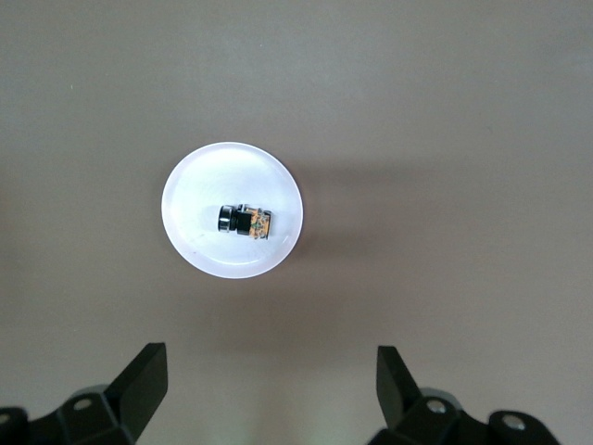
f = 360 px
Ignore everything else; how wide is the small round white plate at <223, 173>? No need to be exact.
7 inches
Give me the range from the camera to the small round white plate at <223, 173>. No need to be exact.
19 inches
